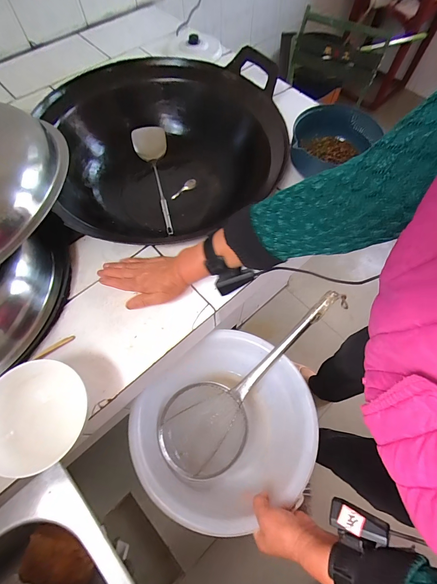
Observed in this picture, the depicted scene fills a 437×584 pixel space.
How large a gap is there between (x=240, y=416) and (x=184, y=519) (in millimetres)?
196

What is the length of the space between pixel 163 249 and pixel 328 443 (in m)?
0.81

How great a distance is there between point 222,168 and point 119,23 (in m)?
0.60

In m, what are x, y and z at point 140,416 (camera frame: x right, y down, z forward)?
(-0.148, 0.234, 0.547)

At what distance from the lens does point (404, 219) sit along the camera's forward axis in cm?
25.8

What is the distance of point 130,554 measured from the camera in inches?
38.50

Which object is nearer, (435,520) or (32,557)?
(435,520)

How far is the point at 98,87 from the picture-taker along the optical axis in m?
0.75

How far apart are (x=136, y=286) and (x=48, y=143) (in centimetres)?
35.6

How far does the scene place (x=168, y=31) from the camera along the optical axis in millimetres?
880

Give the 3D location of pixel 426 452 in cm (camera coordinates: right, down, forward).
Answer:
(13.6, 10.5, 19.0)

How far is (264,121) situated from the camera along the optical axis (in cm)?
74.4

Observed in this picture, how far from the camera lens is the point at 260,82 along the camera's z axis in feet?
2.46

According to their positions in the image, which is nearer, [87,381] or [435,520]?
[435,520]

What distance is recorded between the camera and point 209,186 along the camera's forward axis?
82.2 centimetres

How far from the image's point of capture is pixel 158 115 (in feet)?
2.74

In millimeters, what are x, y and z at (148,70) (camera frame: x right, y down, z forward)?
(-193, -609, 797)

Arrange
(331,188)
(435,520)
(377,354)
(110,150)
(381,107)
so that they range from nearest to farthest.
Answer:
(435,520)
(377,354)
(331,188)
(110,150)
(381,107)

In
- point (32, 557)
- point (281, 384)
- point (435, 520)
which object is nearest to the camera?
point (435, 520)

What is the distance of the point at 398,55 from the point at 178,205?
2159 millimetres

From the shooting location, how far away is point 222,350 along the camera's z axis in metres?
0.64

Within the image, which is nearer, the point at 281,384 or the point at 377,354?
the point at 377,354

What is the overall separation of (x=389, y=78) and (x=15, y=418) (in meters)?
2.75
